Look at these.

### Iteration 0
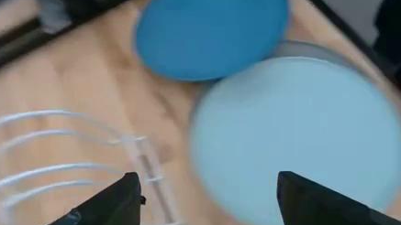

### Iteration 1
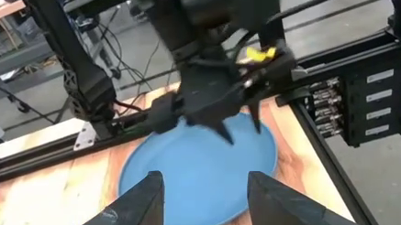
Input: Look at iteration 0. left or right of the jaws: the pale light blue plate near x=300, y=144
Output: Confirmed: right.
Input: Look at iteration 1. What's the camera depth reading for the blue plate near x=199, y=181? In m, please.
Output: Approximately 0.473 metres.
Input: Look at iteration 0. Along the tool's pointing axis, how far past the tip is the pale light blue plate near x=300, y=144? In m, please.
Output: Around 0.293 metres forward.
